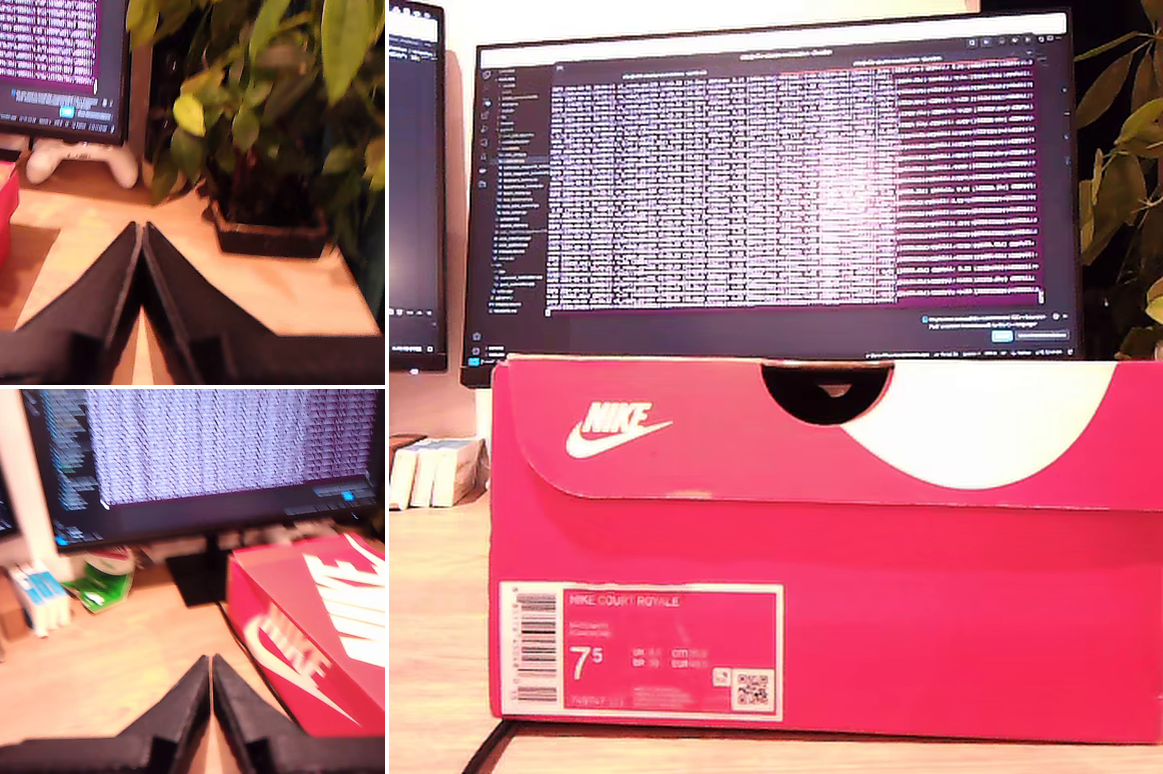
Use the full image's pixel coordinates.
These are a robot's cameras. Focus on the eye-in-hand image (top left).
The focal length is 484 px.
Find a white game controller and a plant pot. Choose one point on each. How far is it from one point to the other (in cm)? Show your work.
White game controller: at (121, 164), depth ≈ 67.8 cm
Plant pot: at (272, 232), depth ≈ 53.7 cm
Gap across the image ≈ 18.3 cm
Depth gap = 67.8 - 53.7 = 14.1 cm
Distance = sqrt(gap across the image^2 + depth gap^2) = sqrt(18.3^2 + 14.1^2) = 23.1 cm
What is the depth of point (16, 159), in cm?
72.9
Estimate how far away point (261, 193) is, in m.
0.60
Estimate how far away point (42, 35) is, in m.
0.53
